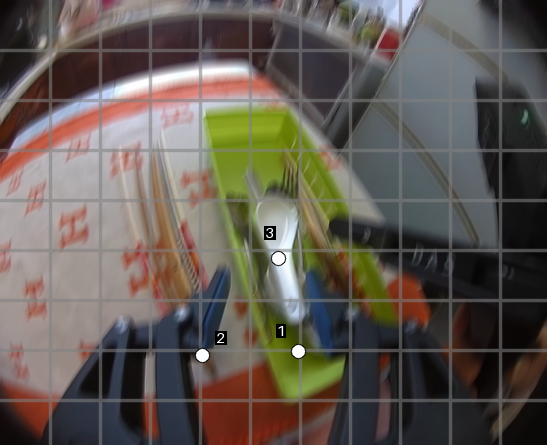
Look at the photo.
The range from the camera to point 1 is 6.3 inches.
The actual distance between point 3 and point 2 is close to 4.8 inches.
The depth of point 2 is 2.6 inches.
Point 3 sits 7.1 inches from the camera.
